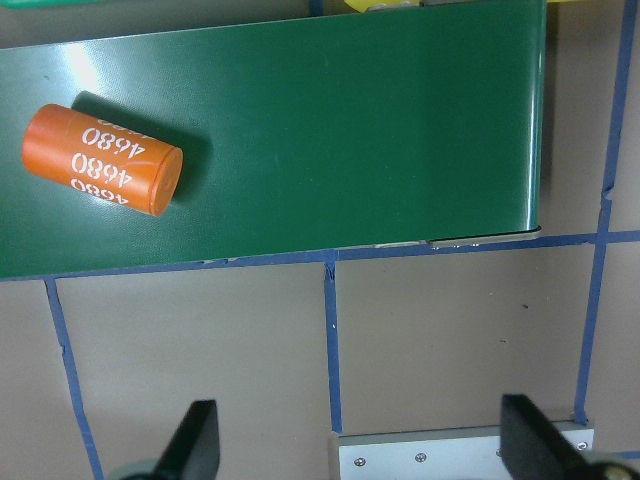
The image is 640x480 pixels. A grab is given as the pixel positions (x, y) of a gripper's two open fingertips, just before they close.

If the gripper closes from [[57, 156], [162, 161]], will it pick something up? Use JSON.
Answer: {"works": false, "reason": "too_narrow"}

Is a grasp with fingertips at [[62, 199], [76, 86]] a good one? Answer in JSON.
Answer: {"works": true}

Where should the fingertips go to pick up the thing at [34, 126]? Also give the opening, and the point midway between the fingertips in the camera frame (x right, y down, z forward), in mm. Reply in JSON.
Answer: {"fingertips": [[99, 207], [121, 107]], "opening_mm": 68, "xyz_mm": [-138, -53, 302]}

